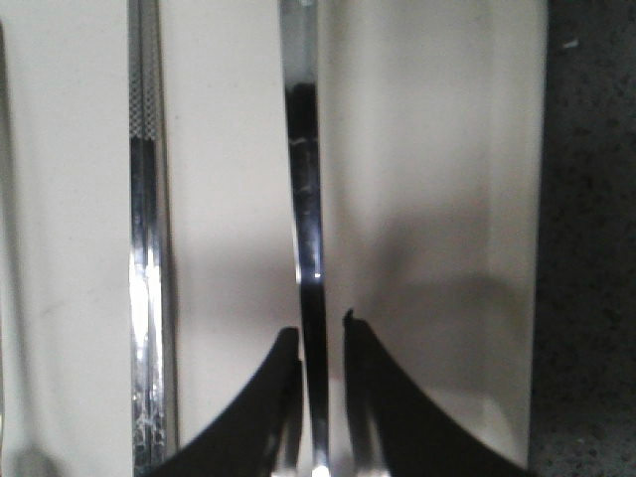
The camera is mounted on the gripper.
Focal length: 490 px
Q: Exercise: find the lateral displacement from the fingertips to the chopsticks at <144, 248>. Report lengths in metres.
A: left 0.052 metres
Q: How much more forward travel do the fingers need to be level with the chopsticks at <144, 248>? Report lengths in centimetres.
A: 3.1 centimetres
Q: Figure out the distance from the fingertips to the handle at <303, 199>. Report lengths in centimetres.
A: 4.3 centimetres
